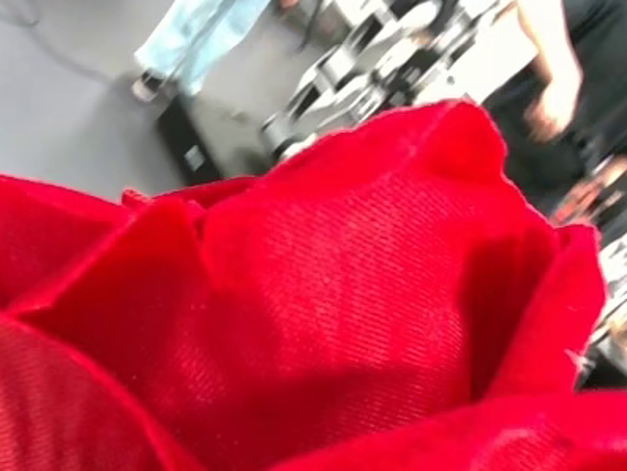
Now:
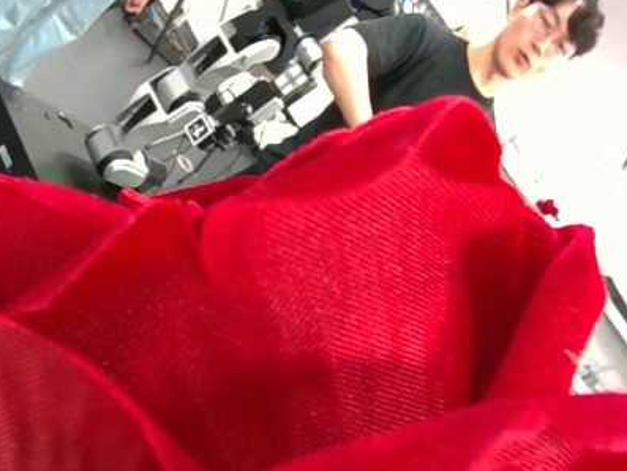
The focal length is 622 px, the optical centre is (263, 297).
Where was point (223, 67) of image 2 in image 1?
[381, 41]
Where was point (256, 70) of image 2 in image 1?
[415, 37]
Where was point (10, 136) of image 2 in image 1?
[195, 140]
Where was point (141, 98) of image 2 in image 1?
[307, 85]
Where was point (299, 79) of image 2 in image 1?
[459, 40]
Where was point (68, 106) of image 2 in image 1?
[242, 104]
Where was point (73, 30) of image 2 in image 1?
[238, 33]
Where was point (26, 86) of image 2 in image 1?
[202, 92]
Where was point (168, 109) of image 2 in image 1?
[334, 91]
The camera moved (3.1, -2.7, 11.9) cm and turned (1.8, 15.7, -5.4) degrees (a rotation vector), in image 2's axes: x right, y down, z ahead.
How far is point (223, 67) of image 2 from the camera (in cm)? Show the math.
In image 1: (381, 41)
Lens distortion: small
With the camera's turn undone = (381, 41) rotated by (-1.8, -15.7, 5.4) degrees = (231, 72)
Shift in x = 231 - 223 = 8 px, too small to triangulate
Depth by eye: about 218.0 cm
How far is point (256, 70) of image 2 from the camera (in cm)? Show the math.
In image 1: (415, 37)
Lens distortion: small
With the camera's turn undone = (415, 37) rotated by (-1.8, -15.7, 5.4) degrees = (263, 75)
Shift in x = 263 - 256 = 7 px, too small to triangulate
Depth by eye: about 226.6 cm
